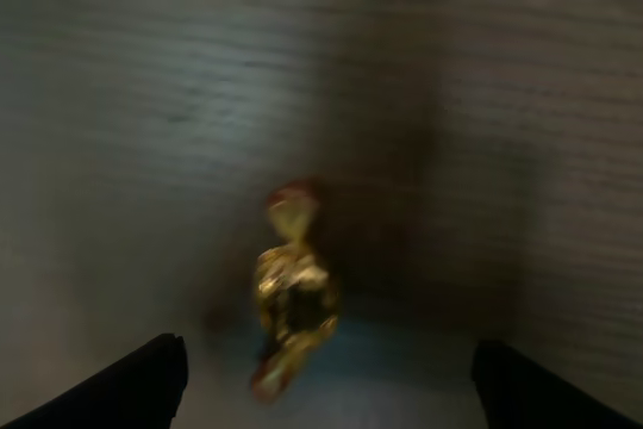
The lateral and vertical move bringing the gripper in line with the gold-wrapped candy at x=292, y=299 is 1.0 centimeters left and 1.3 centimeters up.
